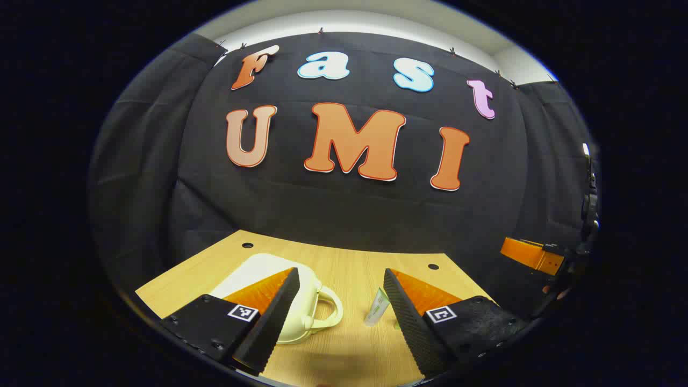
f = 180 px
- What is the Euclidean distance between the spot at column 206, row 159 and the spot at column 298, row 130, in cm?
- Approximately 55.0 cm.
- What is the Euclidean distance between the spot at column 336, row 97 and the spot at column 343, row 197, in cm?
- Approximately 46.9 cm.
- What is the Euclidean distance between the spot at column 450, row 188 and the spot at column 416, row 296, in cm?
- Approximately 68.8 cm.
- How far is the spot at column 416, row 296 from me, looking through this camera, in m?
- Approximately 0.084 m.
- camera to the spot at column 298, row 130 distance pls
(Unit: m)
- Approximately 0.623 m.
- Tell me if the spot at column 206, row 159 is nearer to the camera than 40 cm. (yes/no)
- No.
